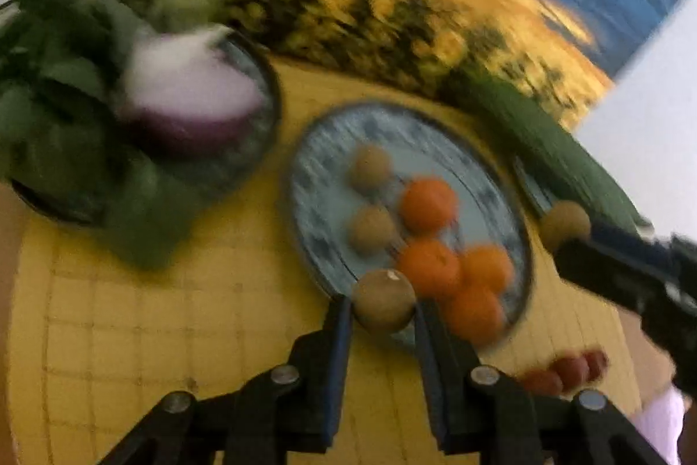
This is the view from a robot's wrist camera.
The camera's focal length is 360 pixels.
**Question:** To place the yellow grid board near column 104, row 336 at the blue patterned plate near column 421, row 147, which direction across the image would it travel, left or right?
A: right B: left
**Answer:** A

**Question:** To reach where the yellow grid board near column 104, row 336 sits, must the blue patterned plate near column 421, row 147 move closer to the camera or farther from the camera?
A: farther B: closer
**Answer:** B

**Question:** If someone slid the sheeny onion near column 185, row 100 over to the yellow grid board near column 104, row 336, would it travel up or down in the frame?
A: down B: up
**Answer:** A

**Question:** which way does the sheeny onion near column 185, row 100 need to move to get to the blue patterned plate near column 421, row 147? left or right?
A: right B: left
**Answer:** A

**Question:** If the yellow grid board near column 104, row 336 stays put, which way does the round brown fruit near column 382, row 297 go to reach it, right or left?
A: left B: right
**Answer:** A

**Question:** The blue patterned plate near column 421, row 147 is fixed in place. Closer to the camera or farther from it: which way does the sheeny onion near column 185, row 100 have to go to reach it?
A: farther B: closer
**Answer:** A

**Question:** The sheeny onion near column 185, row 100 doesn't move. Which direction in the frame, up or down, does the round brown fruit near column 382, row 297 have to travel to reach it?
A: up B: down
**Answer:** A

